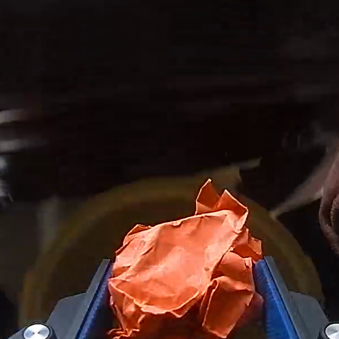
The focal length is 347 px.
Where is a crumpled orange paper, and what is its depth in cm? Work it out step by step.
Location: (186, 272)
Endpoints: (112, 261), (253, 278)
Size in the image = √((253 − 112)² + (278 − 261)²) = 142 px
Actual size ≈ 4.2 cm
Distance from the camera = focal length × actual size ÷ size in the image = 347 × 4.2 ÷ 142 = 10.3 cm
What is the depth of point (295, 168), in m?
0.53
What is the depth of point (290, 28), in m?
0.26
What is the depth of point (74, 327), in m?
0.07
